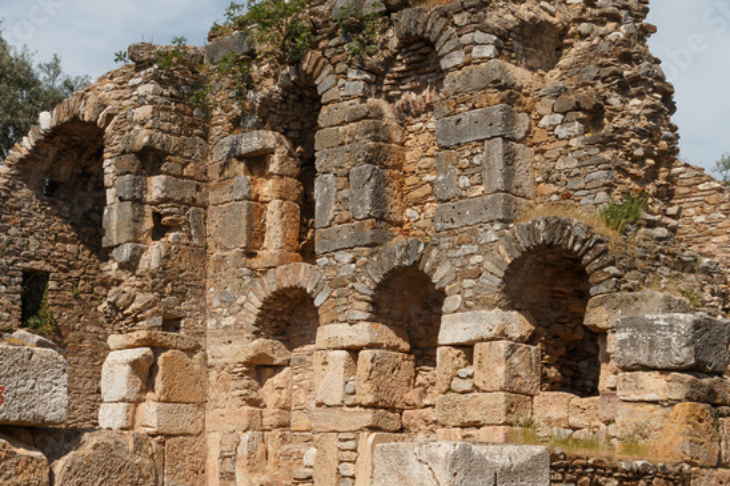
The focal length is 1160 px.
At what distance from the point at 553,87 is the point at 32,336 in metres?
8.83

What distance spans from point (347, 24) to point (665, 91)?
424cm

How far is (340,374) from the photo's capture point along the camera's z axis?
47.1ft

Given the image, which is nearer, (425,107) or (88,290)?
(425,107)

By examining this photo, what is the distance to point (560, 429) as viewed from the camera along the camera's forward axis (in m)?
12.2

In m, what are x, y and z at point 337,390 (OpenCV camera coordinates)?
(-0.34, 1.83, 14.32)

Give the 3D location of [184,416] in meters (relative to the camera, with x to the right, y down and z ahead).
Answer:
(-2.44, 2.34, 15.58)

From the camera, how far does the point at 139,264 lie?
16.1 metres

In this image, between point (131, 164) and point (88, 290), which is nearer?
point (131, 164)

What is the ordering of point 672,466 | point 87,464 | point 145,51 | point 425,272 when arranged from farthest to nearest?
point 145,51 > point 425,272 > point 672,466 > point 87,464

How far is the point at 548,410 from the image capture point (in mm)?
12635

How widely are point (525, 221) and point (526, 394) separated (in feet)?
6.34

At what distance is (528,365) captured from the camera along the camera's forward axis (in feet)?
42.7

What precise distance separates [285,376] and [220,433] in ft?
3.82

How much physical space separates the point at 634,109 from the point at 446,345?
11.1 feet

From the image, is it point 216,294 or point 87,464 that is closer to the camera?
point 87,464

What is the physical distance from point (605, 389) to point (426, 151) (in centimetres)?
431

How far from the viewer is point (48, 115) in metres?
18.5

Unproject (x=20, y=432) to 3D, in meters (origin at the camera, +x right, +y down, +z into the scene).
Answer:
(-2.04, 1.12, 6.80)

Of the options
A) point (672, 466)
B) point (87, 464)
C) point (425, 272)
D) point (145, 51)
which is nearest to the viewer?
point (87, 464)

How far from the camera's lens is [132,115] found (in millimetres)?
16438

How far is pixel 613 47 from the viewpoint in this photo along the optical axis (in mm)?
13404

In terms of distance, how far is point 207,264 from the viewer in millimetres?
16264
